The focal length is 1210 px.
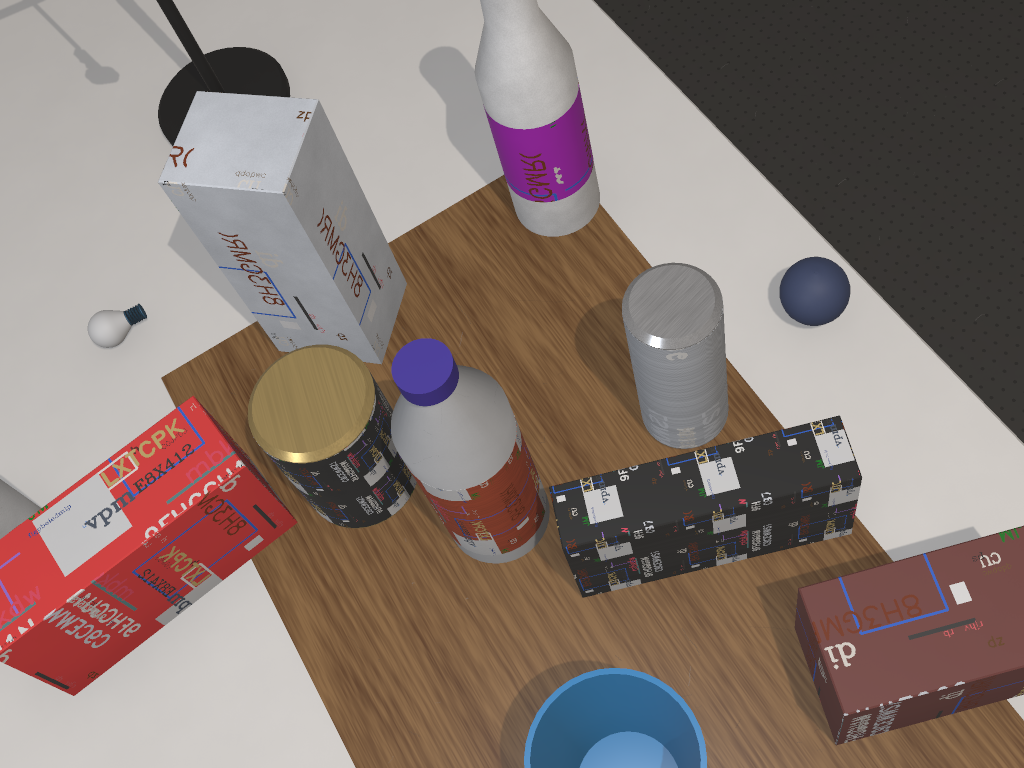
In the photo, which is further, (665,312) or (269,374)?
(269,374)

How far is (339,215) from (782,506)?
0.992 feet

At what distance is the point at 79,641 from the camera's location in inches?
27.55

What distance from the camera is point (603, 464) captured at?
0.745 metres

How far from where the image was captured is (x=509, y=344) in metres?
0.796

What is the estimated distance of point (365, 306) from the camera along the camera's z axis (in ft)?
2.513

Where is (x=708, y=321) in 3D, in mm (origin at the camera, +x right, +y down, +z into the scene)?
(101, -32, 625)

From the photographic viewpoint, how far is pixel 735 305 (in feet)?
2.560

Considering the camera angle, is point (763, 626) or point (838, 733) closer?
point (838, 733)

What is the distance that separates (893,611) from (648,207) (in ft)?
1.114

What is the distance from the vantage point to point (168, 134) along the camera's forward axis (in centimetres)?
92.0

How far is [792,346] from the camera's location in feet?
2.492

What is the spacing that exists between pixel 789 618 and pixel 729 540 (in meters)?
0.059

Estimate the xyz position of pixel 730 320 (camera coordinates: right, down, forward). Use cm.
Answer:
(14.0, -4.1, 77.6)

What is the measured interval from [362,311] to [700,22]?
45.29 inches

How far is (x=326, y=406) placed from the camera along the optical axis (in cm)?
67.0

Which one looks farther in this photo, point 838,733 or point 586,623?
point 586,623
